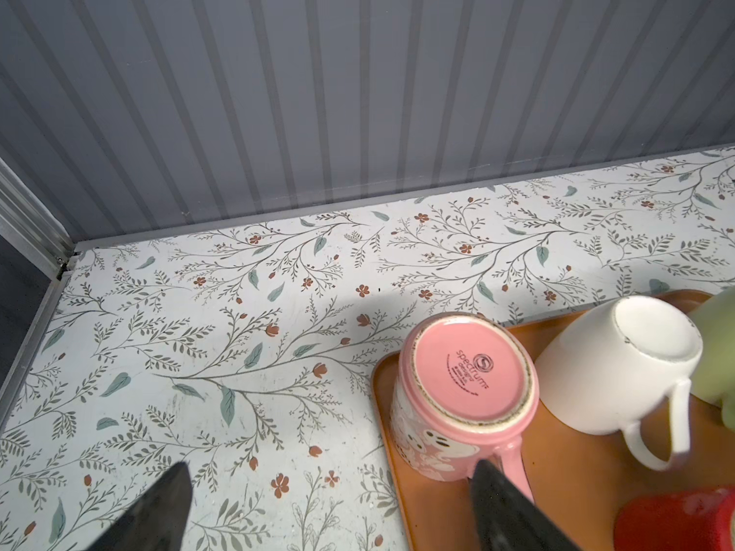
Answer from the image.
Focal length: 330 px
Viewing this image upside down (turned, not mirrored), which side of the pink mug near (464, 405) is the white mug near (620, 360) on, left or right?
=> Left.
With x increasing to the right across the image, is the x-coordinate of the white mug near (620, 360) greater than that of the pink mug near (464, 405)?
=> Yes.
